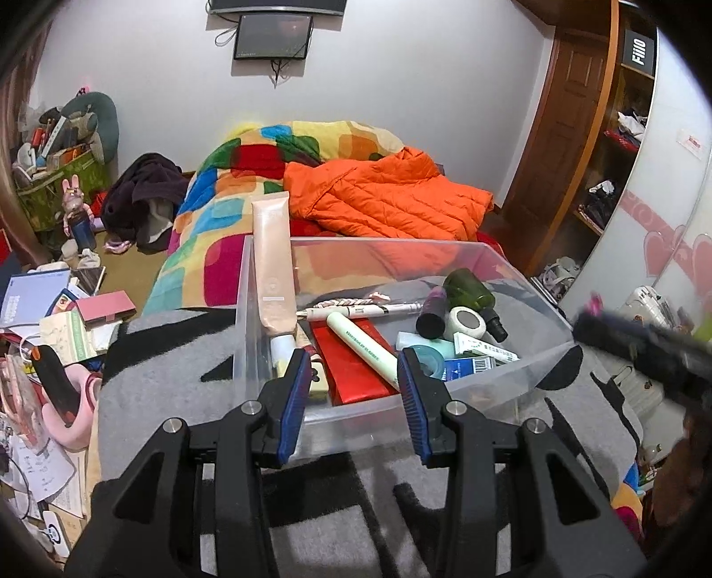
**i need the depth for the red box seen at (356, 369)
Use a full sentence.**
From the lens, the red box seen at (356, 369) is about 7.3 inches away.

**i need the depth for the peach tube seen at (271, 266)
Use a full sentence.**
From the lens, the peach tube seen at (271, 266) is about 7.9 inches away.

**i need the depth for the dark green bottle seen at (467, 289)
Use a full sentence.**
From the lens, the dark green bottle seen at (467, 289) is about 10.8 inches away.

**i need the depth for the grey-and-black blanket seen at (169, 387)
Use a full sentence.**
From the lens, the grey-and-black blanket seen at (169, 387) is about 6.4 inches away.

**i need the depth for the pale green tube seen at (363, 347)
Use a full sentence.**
From the lens, the pale green tube seen at (363, 347) is about 7.6 inches away.

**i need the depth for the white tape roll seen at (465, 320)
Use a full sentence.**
From the lens, the white tape roll seen at (465, 320) is about 9.7 inches away.

